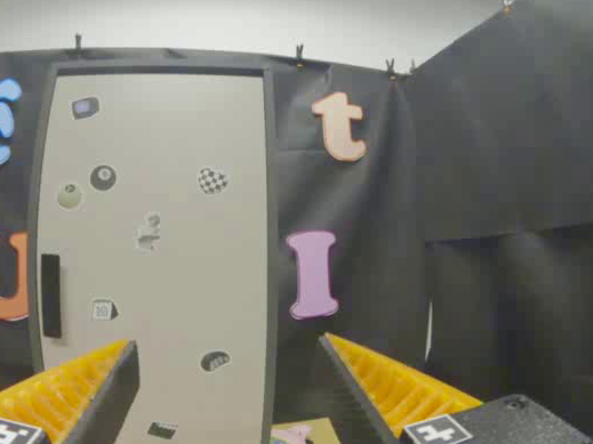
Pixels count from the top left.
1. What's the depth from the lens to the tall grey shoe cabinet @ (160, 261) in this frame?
52.1 cm
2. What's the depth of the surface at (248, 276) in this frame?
55.4 cm
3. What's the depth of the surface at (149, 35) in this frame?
130.9 cm
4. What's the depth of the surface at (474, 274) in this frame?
92.5 cm
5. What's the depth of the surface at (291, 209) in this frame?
120.8 cm
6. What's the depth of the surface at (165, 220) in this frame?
52.9 cm
